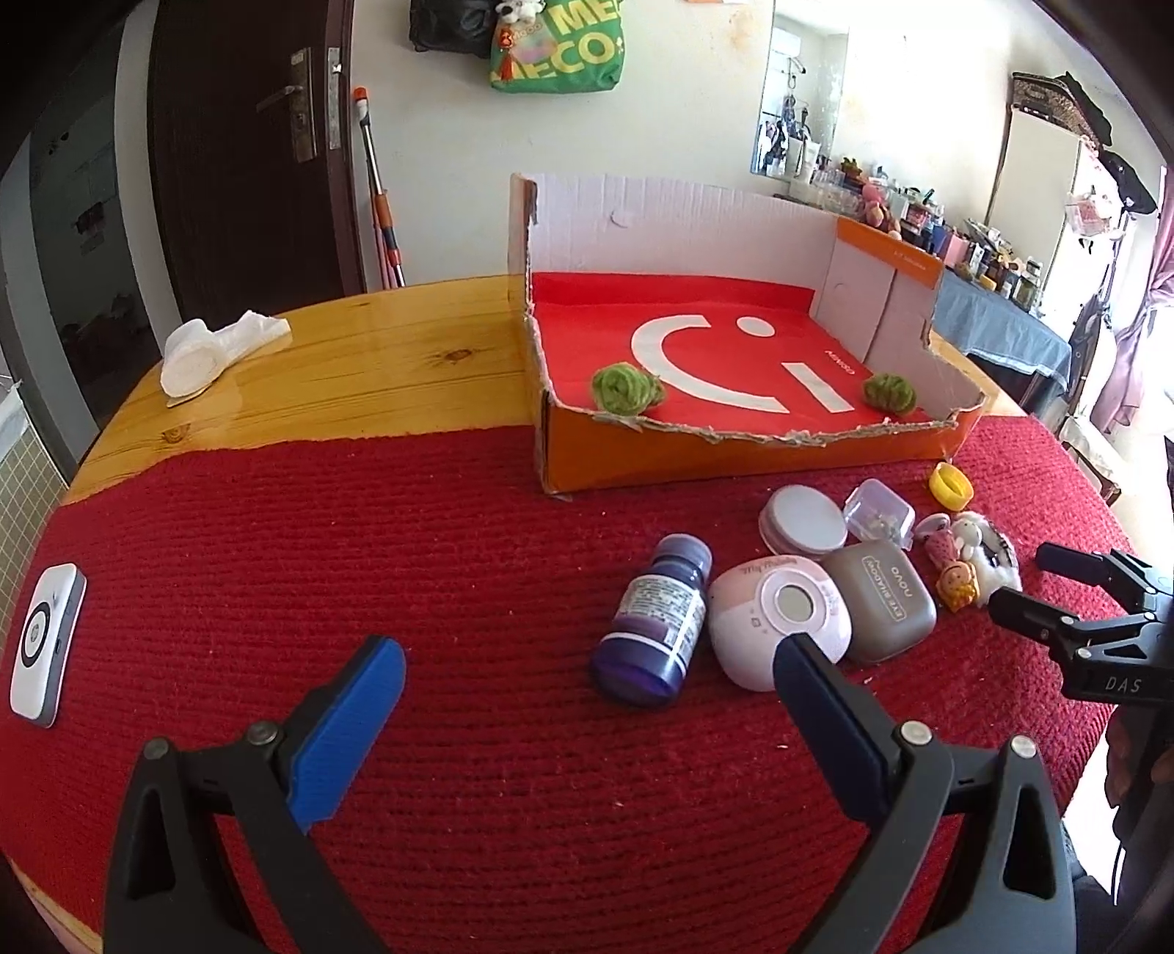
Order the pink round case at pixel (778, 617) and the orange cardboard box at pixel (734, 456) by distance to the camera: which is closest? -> the pink round case
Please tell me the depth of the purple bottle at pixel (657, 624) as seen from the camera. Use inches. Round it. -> 5 inches
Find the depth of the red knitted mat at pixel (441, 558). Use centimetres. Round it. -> 16 centimetres
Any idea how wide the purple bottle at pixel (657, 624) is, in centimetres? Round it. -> 3 centimetres
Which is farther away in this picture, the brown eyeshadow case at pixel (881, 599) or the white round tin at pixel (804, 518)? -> the white round tin
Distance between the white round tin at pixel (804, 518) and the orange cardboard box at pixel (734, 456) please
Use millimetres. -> 38 millimetres
